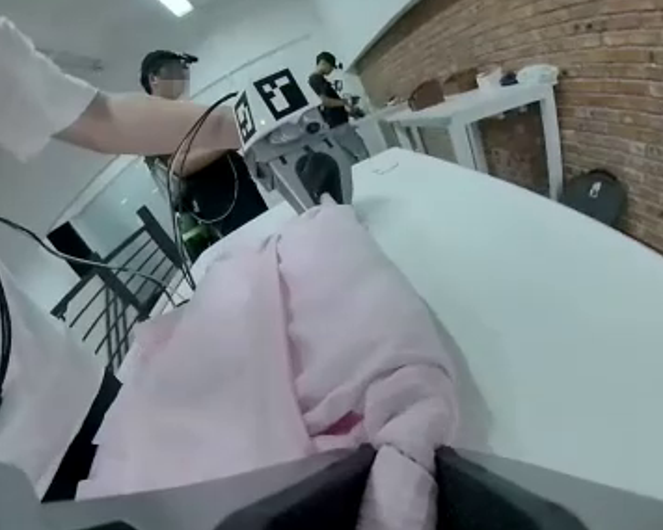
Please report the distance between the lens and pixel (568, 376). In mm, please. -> 95 mm
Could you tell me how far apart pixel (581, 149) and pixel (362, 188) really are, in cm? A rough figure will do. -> 121 cm
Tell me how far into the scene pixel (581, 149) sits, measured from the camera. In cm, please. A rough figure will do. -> 94 cm
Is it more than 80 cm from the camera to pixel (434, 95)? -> yes
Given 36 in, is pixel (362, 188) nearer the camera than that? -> yes
